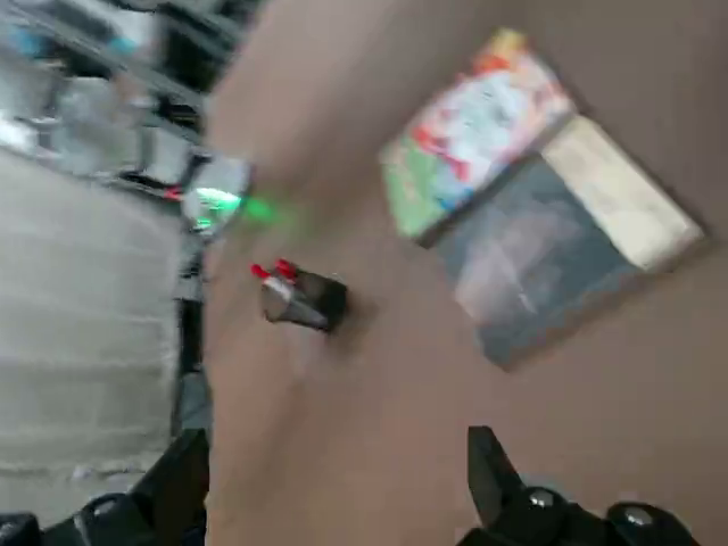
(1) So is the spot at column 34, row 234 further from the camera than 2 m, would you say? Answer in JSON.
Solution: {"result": false}
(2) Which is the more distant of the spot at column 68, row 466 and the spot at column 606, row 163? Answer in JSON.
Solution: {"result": "spot at column 68, row 466"}
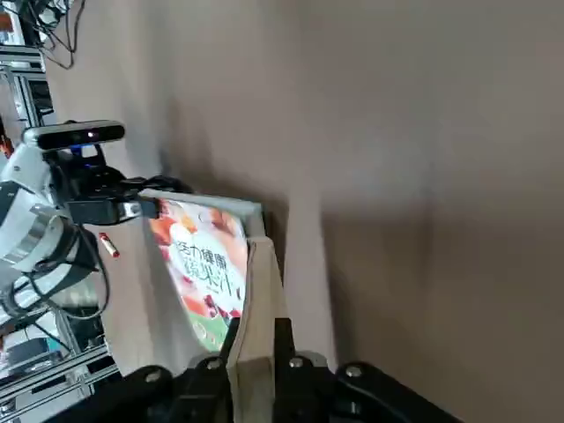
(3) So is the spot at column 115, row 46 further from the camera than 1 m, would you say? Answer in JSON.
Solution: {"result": false}
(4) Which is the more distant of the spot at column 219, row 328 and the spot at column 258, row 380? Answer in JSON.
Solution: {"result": "spot at column 219, row 328"}
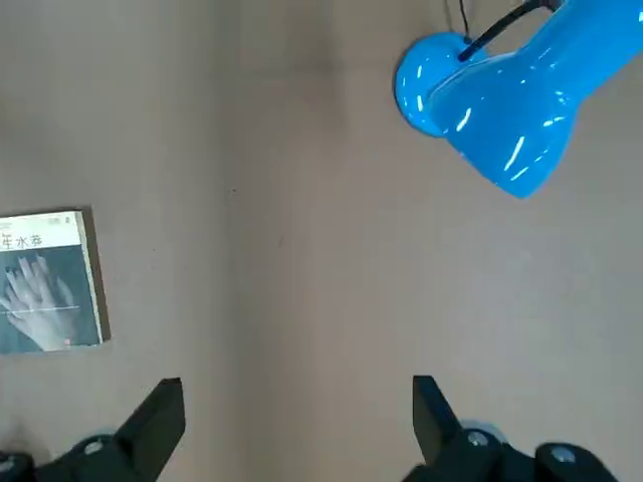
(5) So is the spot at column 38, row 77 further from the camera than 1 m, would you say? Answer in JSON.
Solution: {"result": false}
